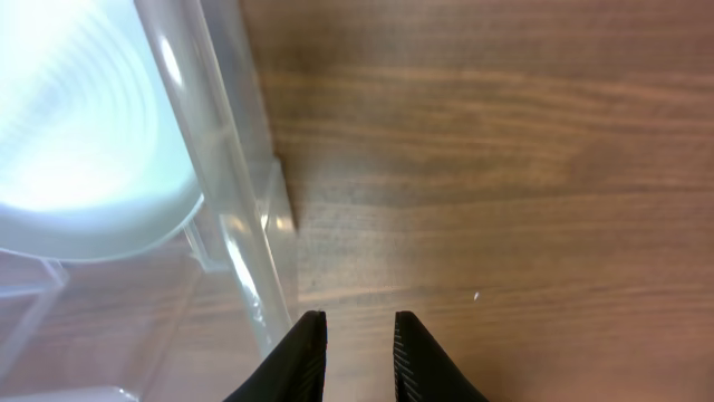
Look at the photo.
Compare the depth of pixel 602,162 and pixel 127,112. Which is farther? Pixel 602,162.
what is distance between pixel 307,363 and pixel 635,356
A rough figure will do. Approximately 406 millimeters.
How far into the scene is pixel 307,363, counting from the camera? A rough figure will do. Approximately 74 millimeters.
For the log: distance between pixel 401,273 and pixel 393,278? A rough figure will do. Approximately 8 millimeters.
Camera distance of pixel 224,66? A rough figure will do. Approximately 190 millimeters.
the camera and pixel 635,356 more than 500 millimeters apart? Nope.
